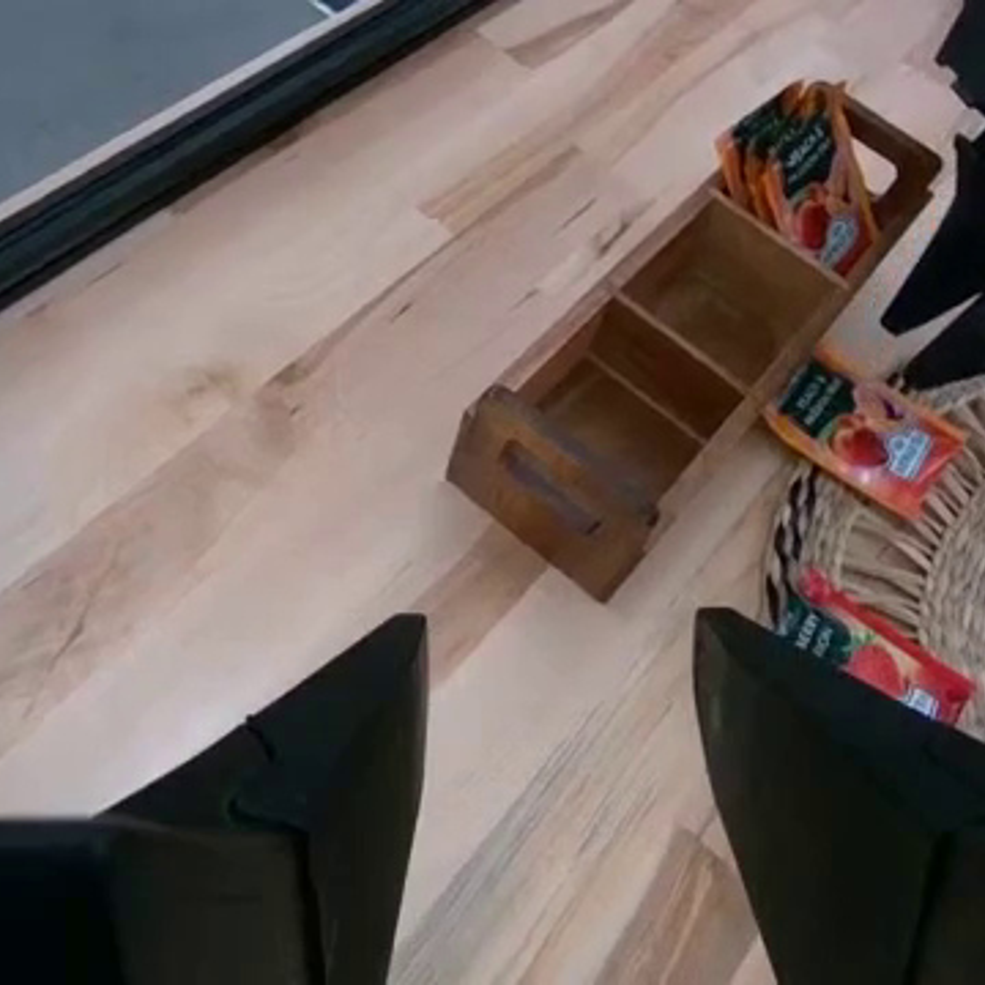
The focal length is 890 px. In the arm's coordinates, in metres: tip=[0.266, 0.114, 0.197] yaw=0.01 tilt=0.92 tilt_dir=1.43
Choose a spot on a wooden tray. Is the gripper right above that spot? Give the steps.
Wooden tray: pixel (660, 370)
Spot straight below the gripper: (400, 896)
Gap right in the picture ≈ 0.088 m
Gap up in the picture ≈ 0.186 m
Picture right, in the arm's axes = (cos(yaw), sin(yaw)) = (cos(0.01), sin(0.01)) = (1.000, 0.010)
Picture up, in the arm's axes = (-sin(yaw), cos(yaw)) = (-0.010, 1.000)
Move = gap right * picture right + gap up * picture up = 0.088 * (1.000, 0.010) + 0.186 * (-0.010, 1.000) = (0.086, 0.187) m
Goal = tip + move = (0.266, 0.114) + (0.086, 0.187) = (0.352, 0.301) m
Distance to move = sqrt(0.086^2 + 0.187^2) = 0.206 m
Lined up (within 0.02 m)? 0.206 >= 0.02, so no
